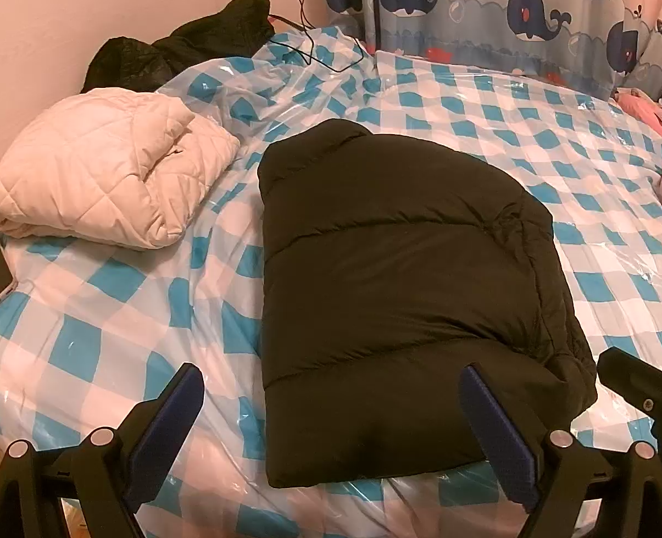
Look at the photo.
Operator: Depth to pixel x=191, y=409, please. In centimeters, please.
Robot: 9.7
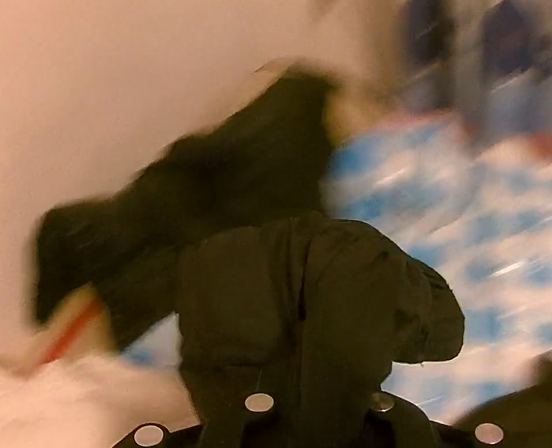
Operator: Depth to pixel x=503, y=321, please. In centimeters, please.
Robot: 43.8
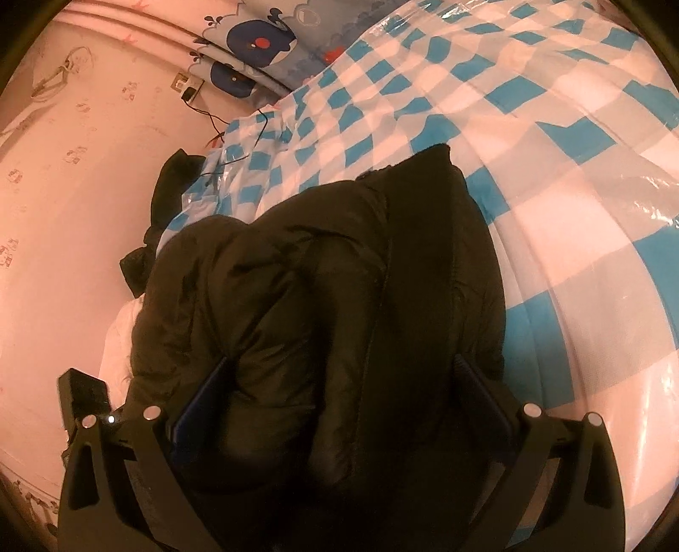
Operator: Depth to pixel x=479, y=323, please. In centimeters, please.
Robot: 11.0
